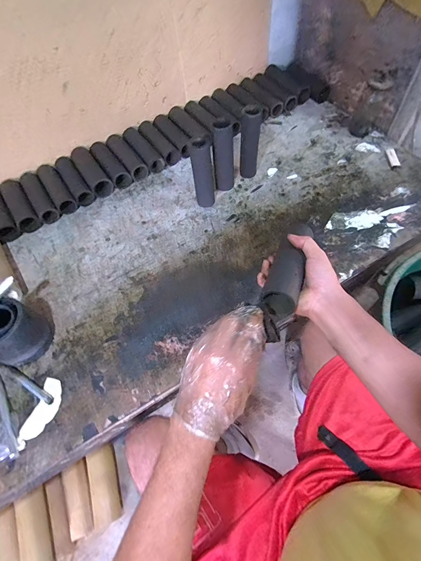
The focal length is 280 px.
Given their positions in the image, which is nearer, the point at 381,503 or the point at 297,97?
the point at 381,503

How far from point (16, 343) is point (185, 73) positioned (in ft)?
2.794

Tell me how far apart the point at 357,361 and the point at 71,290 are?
1.946 feet

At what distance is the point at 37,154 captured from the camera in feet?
2.582

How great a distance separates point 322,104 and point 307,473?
102.4cm

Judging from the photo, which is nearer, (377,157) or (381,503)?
(381,503)

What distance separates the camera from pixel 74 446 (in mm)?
478

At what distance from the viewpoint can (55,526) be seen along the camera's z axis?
2.570ft

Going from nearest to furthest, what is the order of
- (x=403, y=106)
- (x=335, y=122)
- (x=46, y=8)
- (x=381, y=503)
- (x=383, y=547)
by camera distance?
(x=383, y=547), (x=381, y=503), (x=46, y=8), (x=403, y=106), (x=335, y=122)

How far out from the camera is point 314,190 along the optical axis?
74.6 centimetres

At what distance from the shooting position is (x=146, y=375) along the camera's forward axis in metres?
0.530

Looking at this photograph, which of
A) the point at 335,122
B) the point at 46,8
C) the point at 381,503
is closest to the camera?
the point at 381,503

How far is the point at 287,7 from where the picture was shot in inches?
33.33

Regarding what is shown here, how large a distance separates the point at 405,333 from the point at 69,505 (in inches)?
41.22

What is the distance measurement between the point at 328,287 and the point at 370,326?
0.071 metres

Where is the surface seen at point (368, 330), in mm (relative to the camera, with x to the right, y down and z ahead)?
(206, 66, 364)

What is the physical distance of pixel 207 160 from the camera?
0.631 metres

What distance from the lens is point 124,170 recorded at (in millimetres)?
789

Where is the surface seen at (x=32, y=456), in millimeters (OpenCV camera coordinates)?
(-302, 299, 475)

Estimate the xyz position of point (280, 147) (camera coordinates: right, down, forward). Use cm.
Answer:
(20.9, -39.4, 83.1)

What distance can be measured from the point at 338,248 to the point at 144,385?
1.700ft

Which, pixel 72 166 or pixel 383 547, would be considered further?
pixel 72 166

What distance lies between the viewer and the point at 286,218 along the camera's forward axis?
0.705 metres
